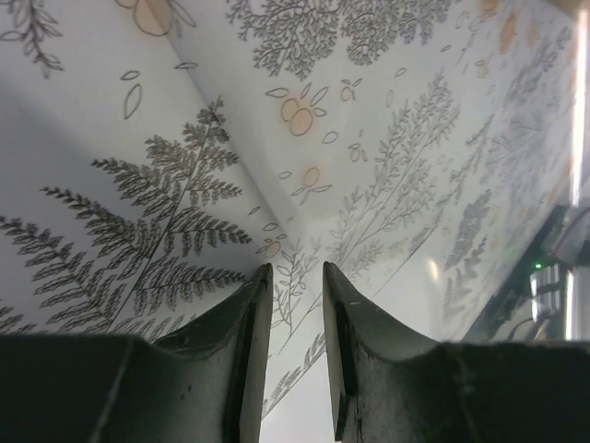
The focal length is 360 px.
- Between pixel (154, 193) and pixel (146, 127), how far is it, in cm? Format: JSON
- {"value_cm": 1.9}
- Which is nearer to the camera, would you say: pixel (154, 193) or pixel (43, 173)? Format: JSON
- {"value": "pixel (43, 173)"}
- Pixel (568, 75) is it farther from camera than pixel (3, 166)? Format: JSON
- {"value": true}
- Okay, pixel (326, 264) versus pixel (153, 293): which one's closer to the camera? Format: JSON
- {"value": "pixel (153, 293)"}
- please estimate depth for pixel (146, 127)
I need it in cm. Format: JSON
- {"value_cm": 9.9}
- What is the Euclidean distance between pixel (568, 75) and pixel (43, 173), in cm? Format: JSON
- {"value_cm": 39.3}
